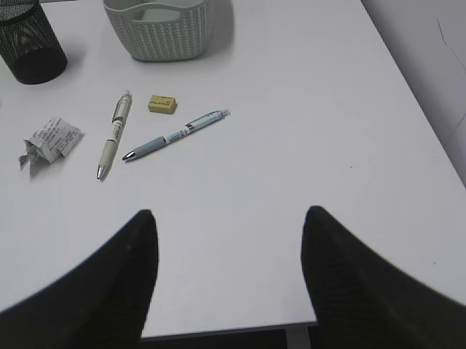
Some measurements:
In the camera's frame, what displacement brings the basket at [162, 30] to where the yellow eraser block at [159, 103] is? Give left/right, up/down and forward/back. Answer in millimeters. No need to be exact.
2 to the left, 100 down, 18 back
Which way do you shift the gripper sideways to narrow the gap between it and the white pen at [120, 115]?
left
To keep away from the pale blue pen at [202, 121], should the gripper head left or head right?
right
Considering only the image's vertical axis, to reach the pale blue pen at [202, 121], which way does the basket at [162, 30] need to move?
down
